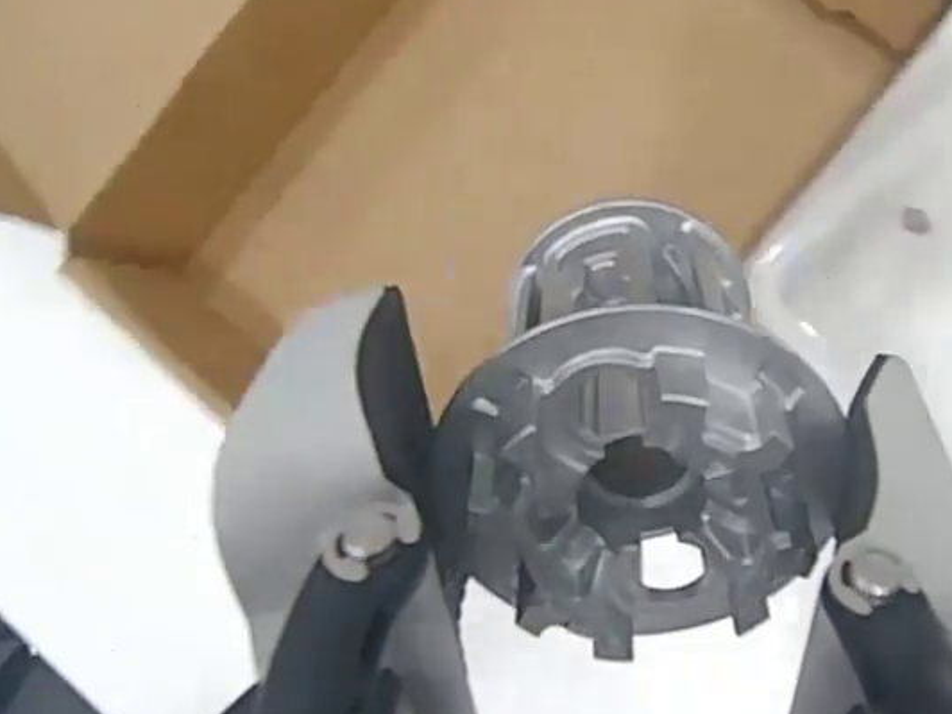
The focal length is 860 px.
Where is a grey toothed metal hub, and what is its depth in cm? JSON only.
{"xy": [634, 414], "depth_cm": 11.7}
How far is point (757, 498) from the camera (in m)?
0.122
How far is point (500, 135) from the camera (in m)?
0.391
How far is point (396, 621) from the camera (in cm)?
9.1
